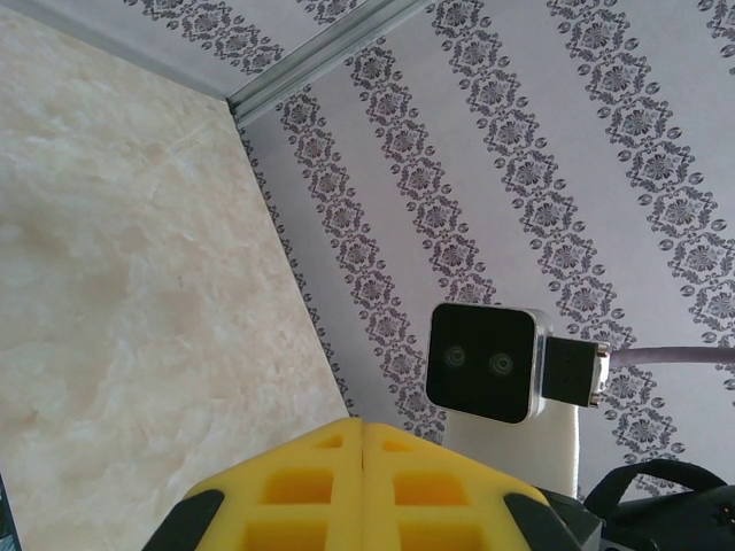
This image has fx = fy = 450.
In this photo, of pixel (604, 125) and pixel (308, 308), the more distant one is pixel (308, 308).
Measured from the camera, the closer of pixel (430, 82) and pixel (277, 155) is pixel (430, 82).
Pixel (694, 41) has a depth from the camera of 20.4 inches.
